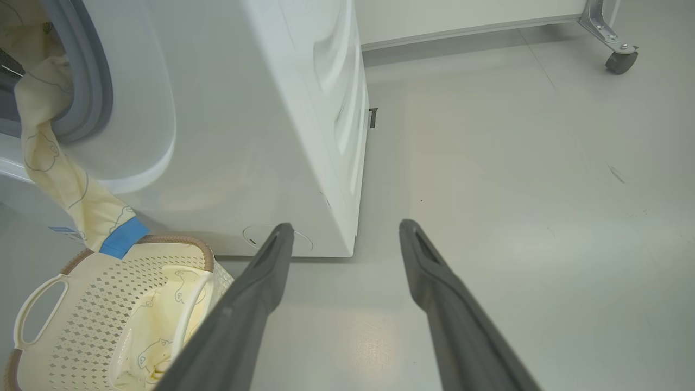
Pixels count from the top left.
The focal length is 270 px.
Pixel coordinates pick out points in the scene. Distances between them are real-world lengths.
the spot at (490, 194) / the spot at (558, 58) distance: 46.8 cm
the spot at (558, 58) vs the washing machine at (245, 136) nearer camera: The washing machine at (245, 136)
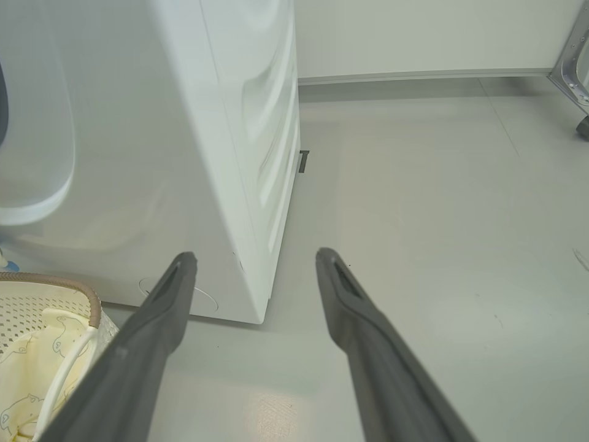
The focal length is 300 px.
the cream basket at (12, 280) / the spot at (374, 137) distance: 70.4 cm
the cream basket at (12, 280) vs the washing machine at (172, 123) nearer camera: The washing machine
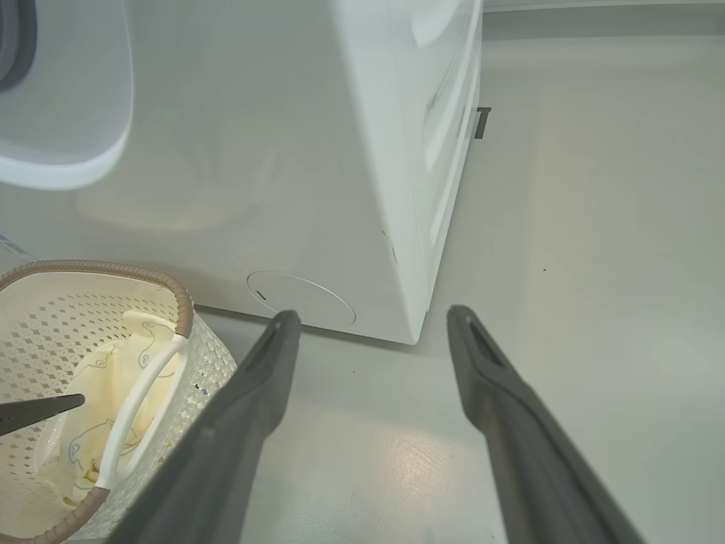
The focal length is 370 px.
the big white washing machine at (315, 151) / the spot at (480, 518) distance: 29.5 cm
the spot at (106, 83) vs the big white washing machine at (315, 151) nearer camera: The big white washing machine at (315, 151)
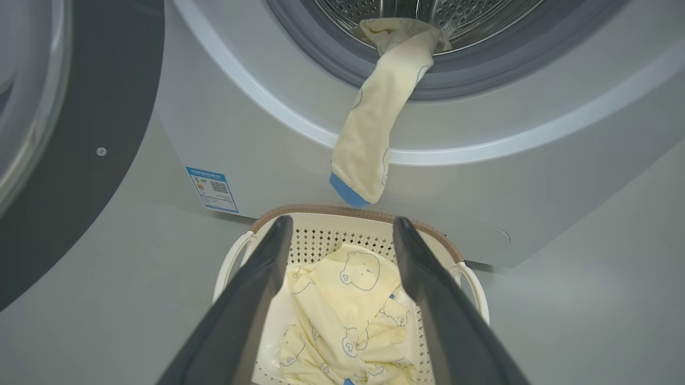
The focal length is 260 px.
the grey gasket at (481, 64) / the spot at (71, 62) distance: 32.2 cm
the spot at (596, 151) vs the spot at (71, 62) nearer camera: The spot at (71, 62)
